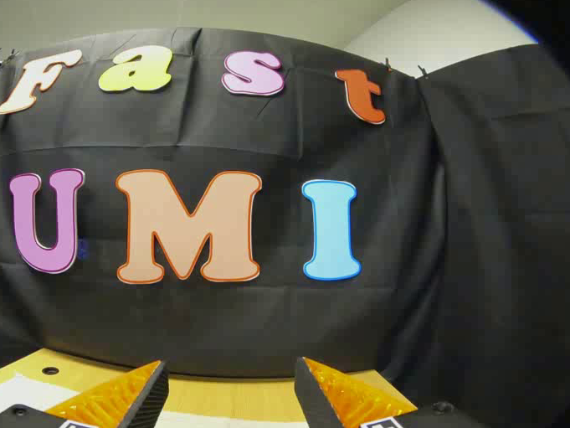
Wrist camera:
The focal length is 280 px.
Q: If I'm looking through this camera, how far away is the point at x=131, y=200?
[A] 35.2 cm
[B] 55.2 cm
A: B
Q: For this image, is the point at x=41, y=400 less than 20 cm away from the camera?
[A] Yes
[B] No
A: B
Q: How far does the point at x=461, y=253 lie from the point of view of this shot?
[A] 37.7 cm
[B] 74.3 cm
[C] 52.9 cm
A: B
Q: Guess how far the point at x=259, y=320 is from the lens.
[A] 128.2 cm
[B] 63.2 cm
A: B
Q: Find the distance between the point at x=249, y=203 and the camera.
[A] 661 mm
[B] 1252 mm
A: A
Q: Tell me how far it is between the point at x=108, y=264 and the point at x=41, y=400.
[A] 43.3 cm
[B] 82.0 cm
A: A
